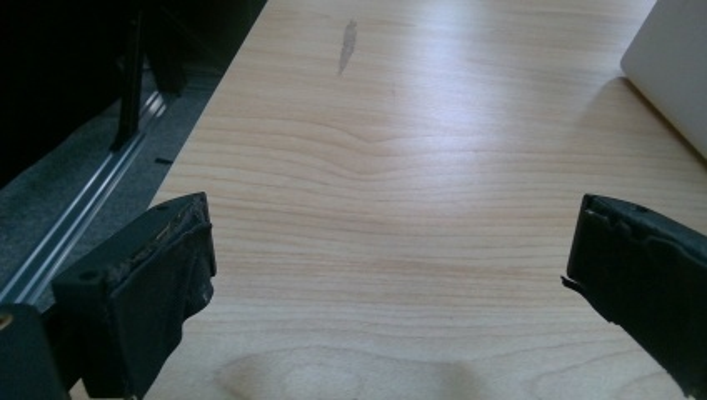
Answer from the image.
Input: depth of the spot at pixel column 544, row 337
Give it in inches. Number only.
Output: 4.9
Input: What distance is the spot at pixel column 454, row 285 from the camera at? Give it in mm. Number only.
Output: 136
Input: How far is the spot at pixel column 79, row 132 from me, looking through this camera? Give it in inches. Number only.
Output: 45.1
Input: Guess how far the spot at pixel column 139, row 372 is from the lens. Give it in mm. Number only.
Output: 62
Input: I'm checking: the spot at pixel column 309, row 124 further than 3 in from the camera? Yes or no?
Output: yes
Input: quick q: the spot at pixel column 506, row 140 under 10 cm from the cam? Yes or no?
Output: no
